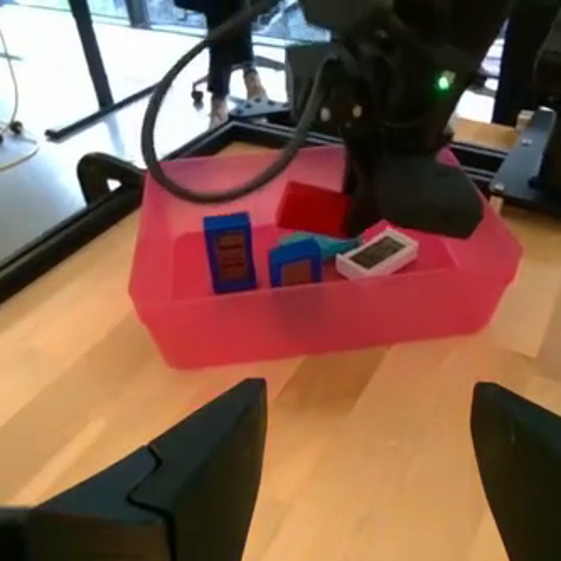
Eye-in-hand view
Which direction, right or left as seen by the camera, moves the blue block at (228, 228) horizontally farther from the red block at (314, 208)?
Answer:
left
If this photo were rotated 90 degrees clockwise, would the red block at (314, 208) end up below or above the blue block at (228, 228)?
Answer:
below
